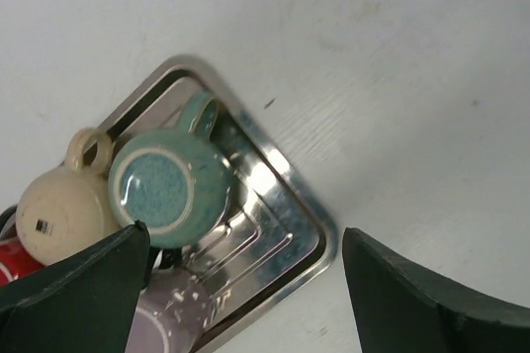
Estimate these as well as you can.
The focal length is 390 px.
Question: What's the spacing between the jaw tips and the teal mug at 171,180? Roughly is fine.
Answer: 18 cm.

Question: The pale lilac cup at 173,309 sits on which side of the fingers, left or right?
Answer: Left.

Question: Forward distance along the gripper's pointing direction, fingertips to the metal tray at 274,242? Roughly is fine.
Answer: 12 cm.

Question: I want to know the distance between the gripper fingertips and the cream mug at 63,211. Roughly is fine.
Answer: 24 cm.

Question: How far must the jaws travel forward to reach the level of the pale lilac cup at 173,309? Roughly is fine.
Answer: 5 cm.

